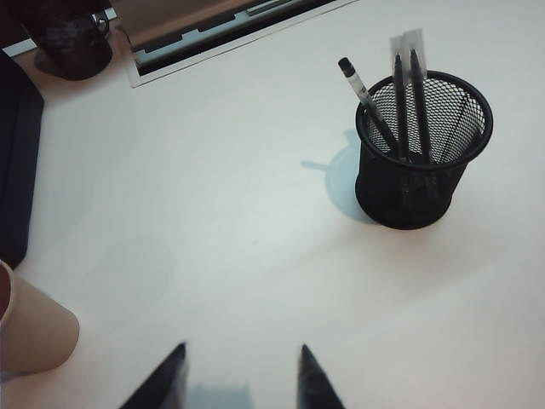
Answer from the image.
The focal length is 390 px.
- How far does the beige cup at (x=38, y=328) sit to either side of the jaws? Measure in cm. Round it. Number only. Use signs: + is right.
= -16
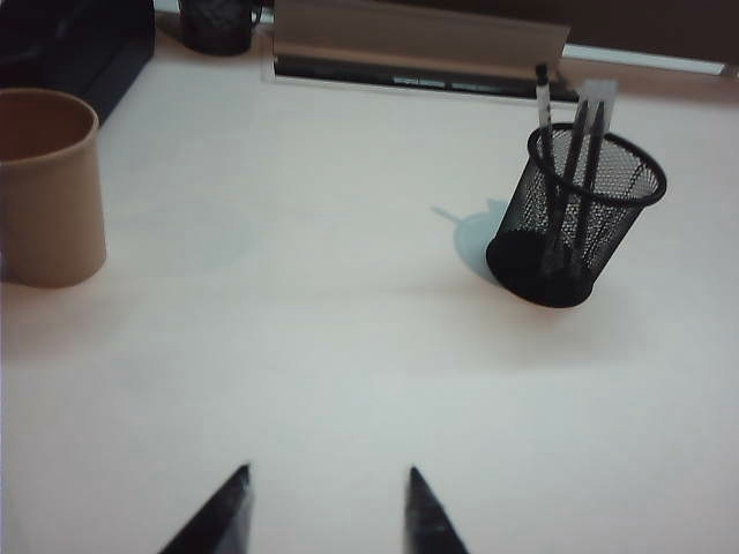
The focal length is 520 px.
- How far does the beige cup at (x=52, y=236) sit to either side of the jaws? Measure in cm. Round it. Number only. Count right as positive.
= -17
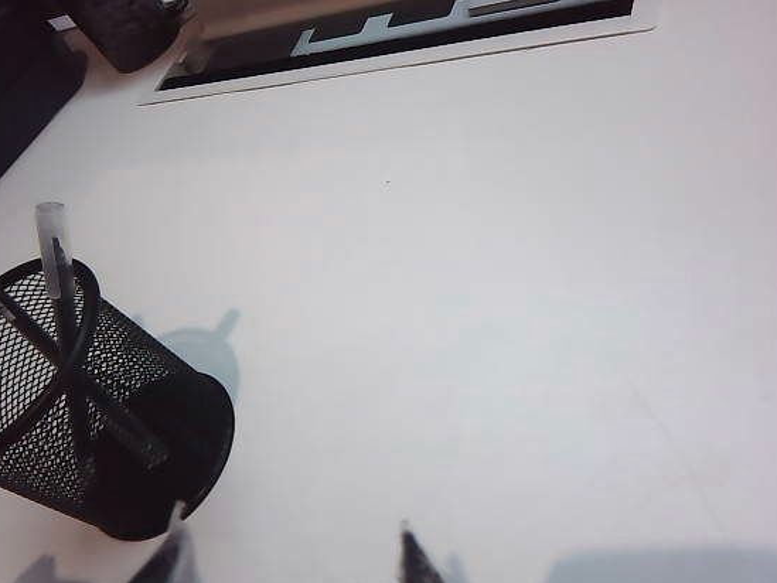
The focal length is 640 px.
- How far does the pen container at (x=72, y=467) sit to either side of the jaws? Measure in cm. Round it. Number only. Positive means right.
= -10
